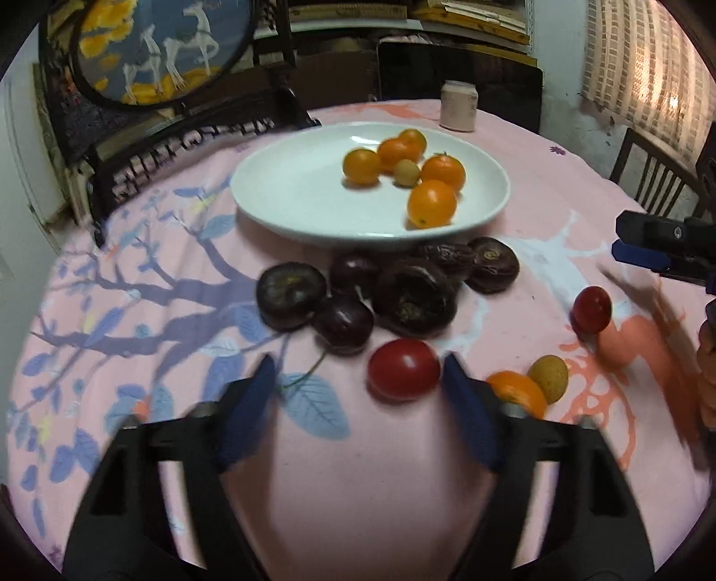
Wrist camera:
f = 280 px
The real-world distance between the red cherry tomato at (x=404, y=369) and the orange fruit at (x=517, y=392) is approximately 5.0 cm.
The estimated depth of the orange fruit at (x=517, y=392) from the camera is 9.2 cm.
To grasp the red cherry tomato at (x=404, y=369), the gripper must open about 3.3 cm.
